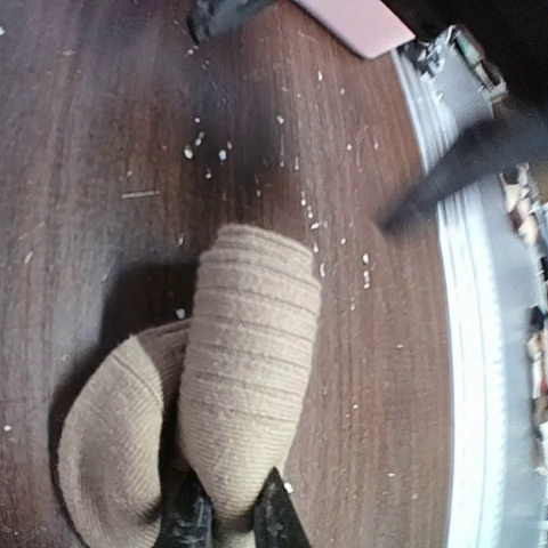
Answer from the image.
[request] Does the ray from the fingers go within 2 cm of the ribbed tan sock @ x=242, y=383?
A) Yes
B) No
[reply] B)
[request] i need the depth for the ribbed tan sock @ x=242, y=383
A) 4 cm
B) 8 cm
[reply] B)
